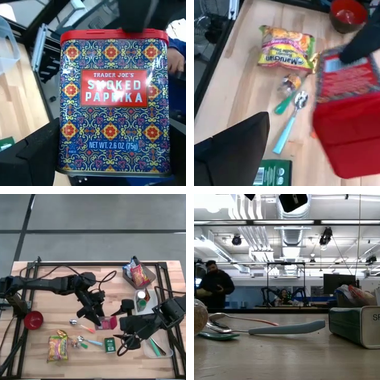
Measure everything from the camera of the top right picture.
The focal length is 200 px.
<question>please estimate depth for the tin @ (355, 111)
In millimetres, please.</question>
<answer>94 millimetres</answer>
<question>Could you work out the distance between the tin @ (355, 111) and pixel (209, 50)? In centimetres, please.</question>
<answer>136.3 centimetres</answer>
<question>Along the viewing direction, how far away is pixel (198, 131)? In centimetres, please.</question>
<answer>43.5 centimetres</answer>
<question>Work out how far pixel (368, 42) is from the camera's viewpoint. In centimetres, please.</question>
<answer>12.7 centimetres</answer>
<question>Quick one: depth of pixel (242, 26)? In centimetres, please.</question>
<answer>56.7 centimetres</answer>
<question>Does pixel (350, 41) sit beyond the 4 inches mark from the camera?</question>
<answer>yes</answer>
